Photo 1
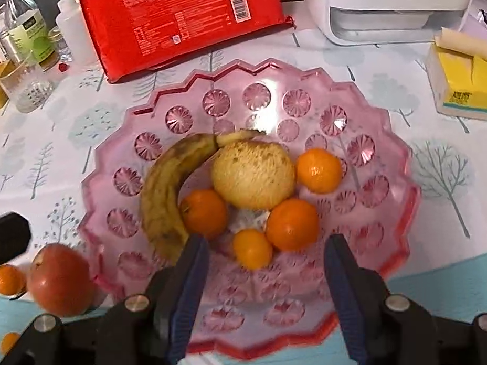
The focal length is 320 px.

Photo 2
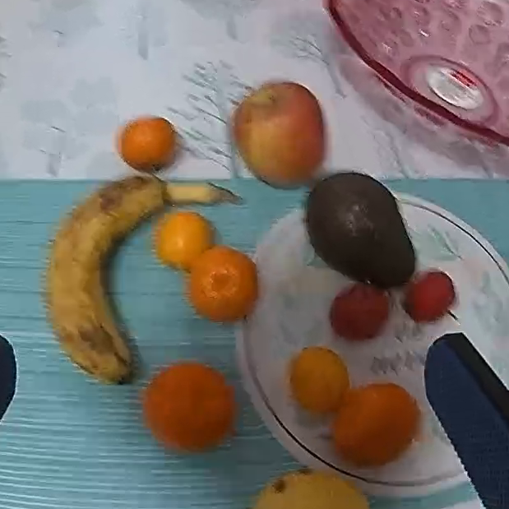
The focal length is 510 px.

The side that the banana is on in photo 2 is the left.
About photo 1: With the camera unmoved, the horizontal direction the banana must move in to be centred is right.
